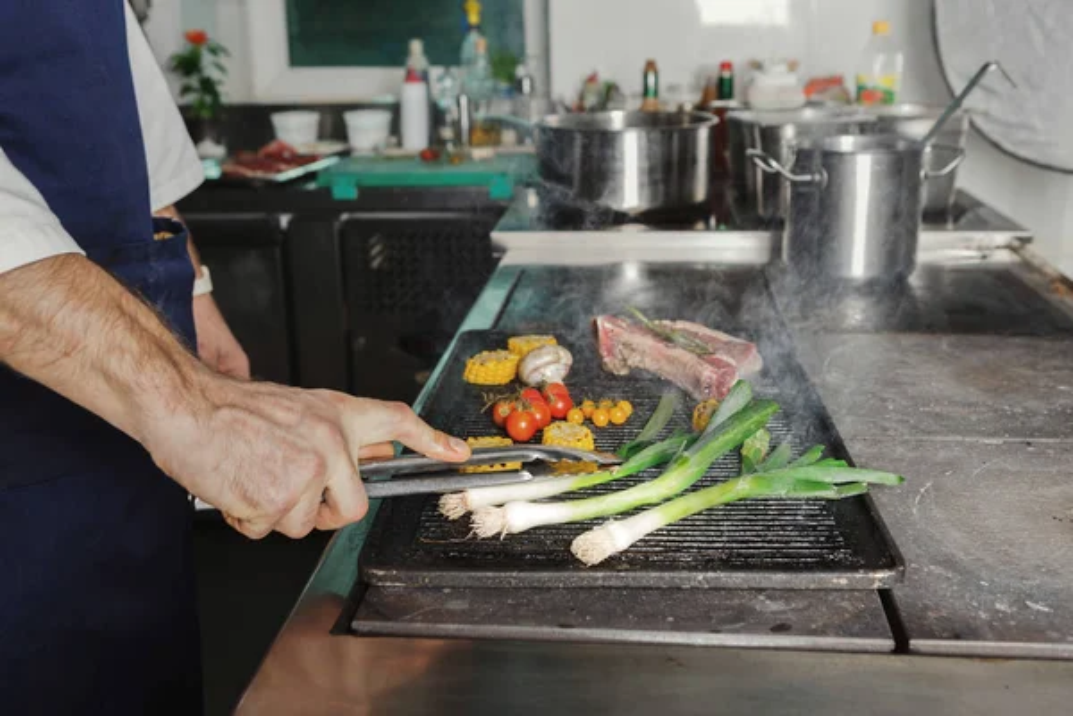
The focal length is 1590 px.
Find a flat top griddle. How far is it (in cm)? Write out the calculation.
Location: (673, 546)
Opposite edges: (378, 514), (877, 466)
Span in pixels = √((877 - 378)² + (514 - 466)²) = 501 px
Physical span ≈ 37.7 cm
Distance = focal length · physical span / span in pixels = 1590 · 37.7 / 501 = 119.6 cm
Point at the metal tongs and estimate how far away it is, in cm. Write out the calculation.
Location: (467, 480)
Opposite edges: (363, 480), (619, 459)
Span in pixels = √((619 - 363)² + (480 - 459)²) = 257 px
Physical span ≈ 20.0 cm
Distance = focal length · physical span / span in pixels = 1590 · 20.0 / 257 = 123.7 cm
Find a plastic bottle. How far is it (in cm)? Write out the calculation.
Location: (415, 101)
Opposite edges: (413, 151), (417, 40)
Span in pixels = √((417 - 413)² + (151 - 40)²) = 111 px
Physical span ≈ 21.9 cm
Distance = focal length · physical span / span in pixels = 1590 · 21.9 / 111 = 313.7 cm
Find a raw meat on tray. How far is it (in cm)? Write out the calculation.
Location: (676, 358)
Opposite edges: (598, 339), (759, 369)
Span in pixels = √((759 - 598)² + (369 - 339)²) = 164 px
Physical span ≈ 16.0 cm
Distance = focal length · physical span / span in pixels = 1590 · 16.0 / 164 = 155.1 cm
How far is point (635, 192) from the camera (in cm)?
215.2
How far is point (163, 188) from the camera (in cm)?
172.4
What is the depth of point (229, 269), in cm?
278.6
